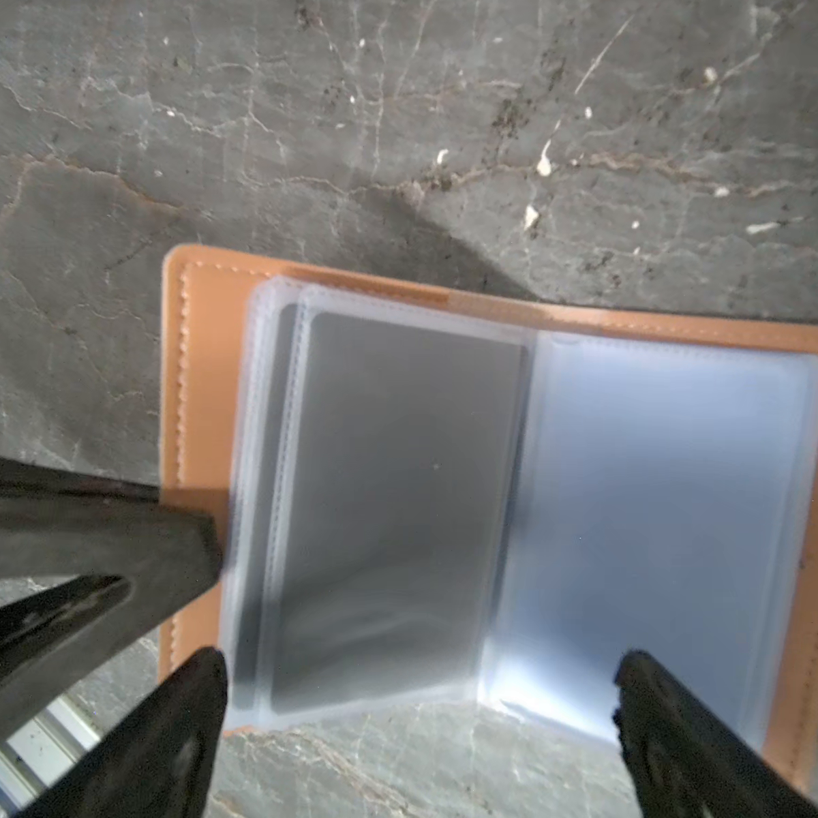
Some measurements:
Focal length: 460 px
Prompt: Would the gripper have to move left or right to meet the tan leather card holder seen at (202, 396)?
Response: Left.

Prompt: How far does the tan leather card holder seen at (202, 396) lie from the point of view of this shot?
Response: 3.6 inches.

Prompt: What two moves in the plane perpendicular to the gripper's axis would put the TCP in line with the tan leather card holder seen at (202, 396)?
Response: 1.7 inches to the left, 1.9 inches up.

